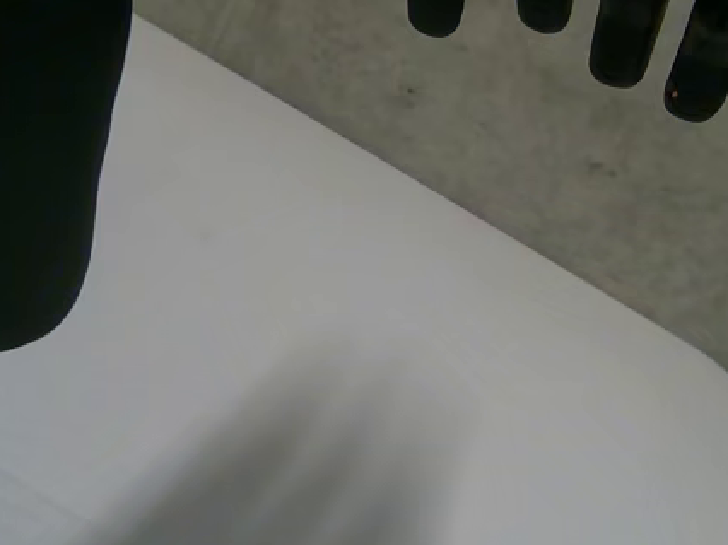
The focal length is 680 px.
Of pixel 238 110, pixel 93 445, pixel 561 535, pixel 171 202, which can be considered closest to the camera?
pixel 93 445

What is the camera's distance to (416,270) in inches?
20.06

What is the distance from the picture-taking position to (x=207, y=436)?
0.900 ft

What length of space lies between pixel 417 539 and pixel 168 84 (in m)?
0.462

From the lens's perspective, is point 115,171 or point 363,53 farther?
point 363,53

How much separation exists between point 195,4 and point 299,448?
57.5cm

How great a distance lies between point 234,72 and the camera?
0.730 meters

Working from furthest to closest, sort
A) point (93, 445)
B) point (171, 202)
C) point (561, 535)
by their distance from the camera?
1. point (171, 202)
2. point (561, 535)
3. point (93, 445)

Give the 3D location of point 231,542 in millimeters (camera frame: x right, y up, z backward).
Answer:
(-46, -94, -237)

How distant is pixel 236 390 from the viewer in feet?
1.000

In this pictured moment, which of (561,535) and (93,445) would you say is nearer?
(93,445)

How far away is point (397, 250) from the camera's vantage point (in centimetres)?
52.6

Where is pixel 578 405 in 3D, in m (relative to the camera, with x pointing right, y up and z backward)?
(0.144, -0.089, -0.442)

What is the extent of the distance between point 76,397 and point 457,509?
0.167 m

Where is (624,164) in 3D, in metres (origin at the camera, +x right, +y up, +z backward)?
(0.258, 0.107, -0.649)

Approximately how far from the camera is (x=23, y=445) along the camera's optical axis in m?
0.234

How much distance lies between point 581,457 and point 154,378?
24.6cm

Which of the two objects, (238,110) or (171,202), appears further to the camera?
(238,110)

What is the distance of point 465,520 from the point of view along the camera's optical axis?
0.298 m

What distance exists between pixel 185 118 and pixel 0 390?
344mm

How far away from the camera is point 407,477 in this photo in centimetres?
30.6

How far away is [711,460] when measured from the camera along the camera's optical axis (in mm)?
465

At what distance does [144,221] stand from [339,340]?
130mm
